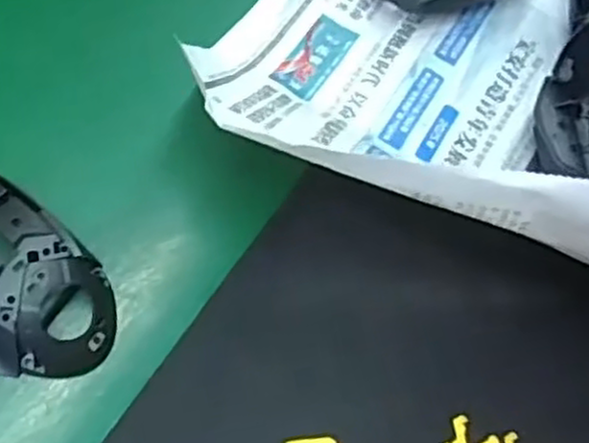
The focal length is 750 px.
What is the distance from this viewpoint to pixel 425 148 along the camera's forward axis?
0.419 metres

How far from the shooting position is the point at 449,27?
0.448m

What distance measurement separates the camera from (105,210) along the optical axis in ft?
1.390

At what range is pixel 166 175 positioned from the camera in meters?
0.424

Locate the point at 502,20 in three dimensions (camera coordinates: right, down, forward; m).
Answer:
(0.119, -0.119, 0.455)

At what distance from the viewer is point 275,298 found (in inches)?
15.01

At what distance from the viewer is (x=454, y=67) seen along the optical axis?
43.9cm

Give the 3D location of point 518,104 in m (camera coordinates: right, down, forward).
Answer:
(0.122, -0.067, 0.439)

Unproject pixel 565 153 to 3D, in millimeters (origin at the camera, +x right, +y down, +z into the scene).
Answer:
(134, -36, 405)

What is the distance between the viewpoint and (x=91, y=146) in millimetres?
422

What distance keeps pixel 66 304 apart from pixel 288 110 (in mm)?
148

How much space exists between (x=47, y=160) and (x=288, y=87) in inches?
5.69

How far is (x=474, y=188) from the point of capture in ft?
1.060

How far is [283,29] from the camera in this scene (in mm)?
430
